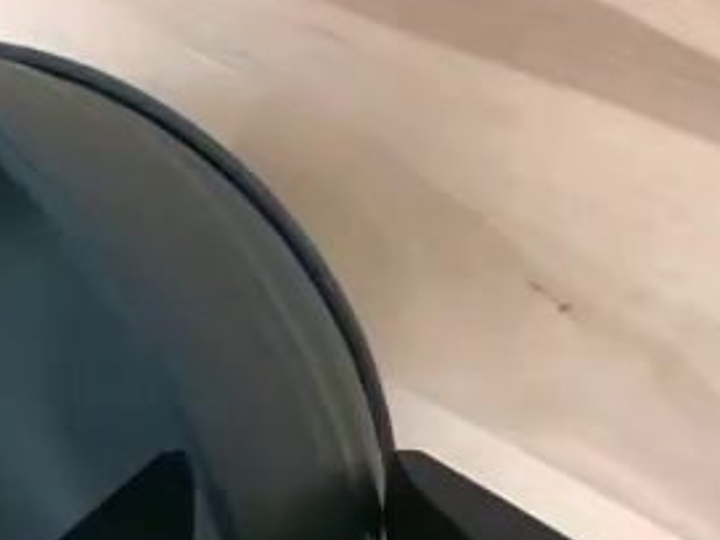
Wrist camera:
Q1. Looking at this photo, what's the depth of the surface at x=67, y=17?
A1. The surface at x=67, y=17 appears at a camera distance of 19.8 centimetres.

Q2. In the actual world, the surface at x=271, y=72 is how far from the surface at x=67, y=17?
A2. The straight-line distance between the surface at x=271, y=72 and the surface at x=67, y=17 is 5.0 centimetres.

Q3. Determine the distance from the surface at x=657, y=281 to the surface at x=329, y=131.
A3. The Euclidean distance from the surface at x=657, y=281 to the surface at x=329, y=131 measures 7.9 centimetres.

